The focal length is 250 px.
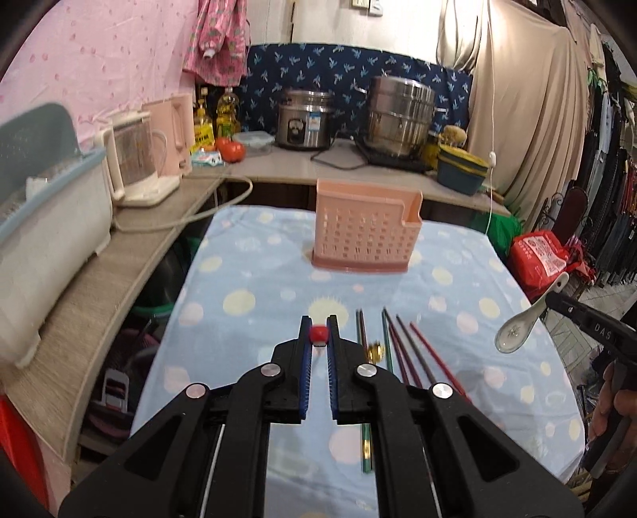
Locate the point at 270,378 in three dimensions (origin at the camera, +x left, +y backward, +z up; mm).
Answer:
(16, -71, -39)

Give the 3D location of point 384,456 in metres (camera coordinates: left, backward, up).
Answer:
(-0.015, -0.041, -0.044)

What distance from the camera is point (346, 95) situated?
40.09 inches

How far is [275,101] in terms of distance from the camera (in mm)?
1046

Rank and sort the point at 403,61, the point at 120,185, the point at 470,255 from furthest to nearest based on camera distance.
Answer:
the point at 403,61, the point at 470,255, the point at 120,185

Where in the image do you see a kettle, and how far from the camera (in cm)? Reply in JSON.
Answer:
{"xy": [139, 159], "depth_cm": 41.9}

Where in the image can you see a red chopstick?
(319, 334)

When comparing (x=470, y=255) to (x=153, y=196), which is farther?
(x=470, y=255)

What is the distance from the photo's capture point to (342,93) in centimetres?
101.3

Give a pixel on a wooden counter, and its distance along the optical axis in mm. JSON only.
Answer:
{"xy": [119, 255], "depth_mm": 326}

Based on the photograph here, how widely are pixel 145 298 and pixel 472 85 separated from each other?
1.58 meters

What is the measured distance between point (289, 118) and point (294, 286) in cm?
75.3

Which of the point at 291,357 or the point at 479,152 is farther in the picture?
the point at 479,152

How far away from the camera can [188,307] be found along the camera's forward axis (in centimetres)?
34.5

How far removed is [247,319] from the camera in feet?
1.12

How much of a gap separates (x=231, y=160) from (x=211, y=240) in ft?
1.39

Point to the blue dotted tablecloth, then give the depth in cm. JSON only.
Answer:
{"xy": [247, 279], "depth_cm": 40.5}

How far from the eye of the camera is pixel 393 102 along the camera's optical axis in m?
0.73

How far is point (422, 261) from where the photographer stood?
0.48m

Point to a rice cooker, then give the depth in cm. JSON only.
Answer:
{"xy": [304, 119], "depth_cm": 84.6}

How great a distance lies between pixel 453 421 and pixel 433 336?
12.99 inches

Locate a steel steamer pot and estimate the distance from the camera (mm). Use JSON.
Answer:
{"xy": [398, 116], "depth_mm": 752}

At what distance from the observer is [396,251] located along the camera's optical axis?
1.400 ft
